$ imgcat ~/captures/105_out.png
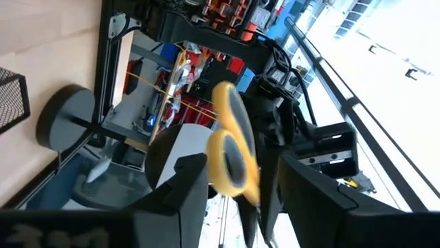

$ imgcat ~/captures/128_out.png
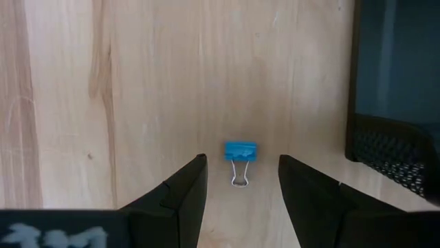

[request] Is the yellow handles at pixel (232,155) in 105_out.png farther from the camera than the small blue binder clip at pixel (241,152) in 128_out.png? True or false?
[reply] True
